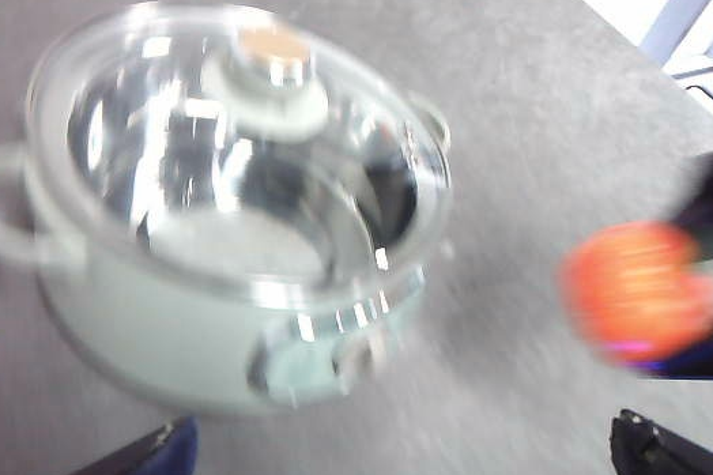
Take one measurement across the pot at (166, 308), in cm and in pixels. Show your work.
Real size ≈ 23.7 cm
Edges: (28, 89), (400, 323)
Size in the image = √((400 − 28)² + (323 − 89)²) = 439 px
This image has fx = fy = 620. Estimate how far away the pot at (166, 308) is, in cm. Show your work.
Depth = focal length × real size ÷ size in the image = 620 × 23.7 ÷ 439 = 33.5 cm
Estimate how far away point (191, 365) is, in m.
0.350
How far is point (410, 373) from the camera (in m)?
0.475
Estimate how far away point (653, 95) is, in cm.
90.7
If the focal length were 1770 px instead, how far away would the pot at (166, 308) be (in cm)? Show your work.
Depth = focal length × real size ÷ size in the image = 1770 × 23.7 ÷ 439 = 95.6 cm
